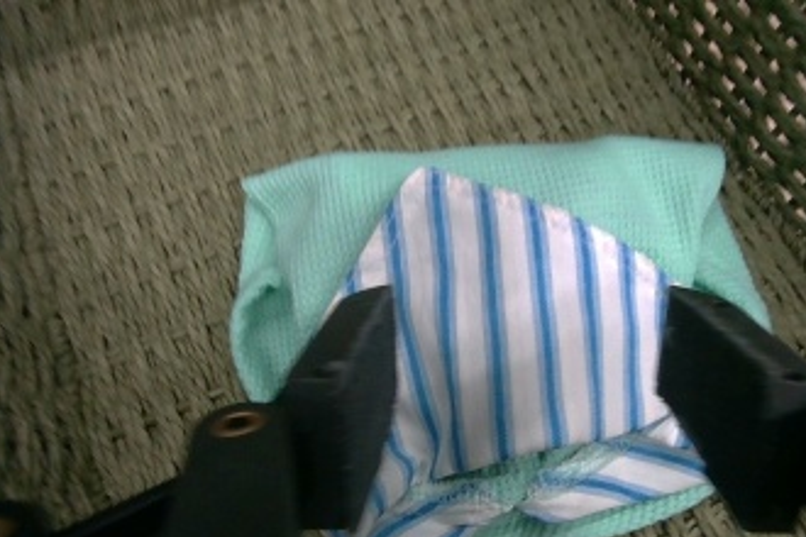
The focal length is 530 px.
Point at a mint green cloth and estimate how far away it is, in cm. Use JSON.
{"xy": [641, 184], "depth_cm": 17.3}
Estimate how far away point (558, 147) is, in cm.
17.6
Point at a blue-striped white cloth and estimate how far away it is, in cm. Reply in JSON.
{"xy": [531, 299], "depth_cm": 14.9}
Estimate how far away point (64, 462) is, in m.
0.151
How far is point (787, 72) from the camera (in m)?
0.173
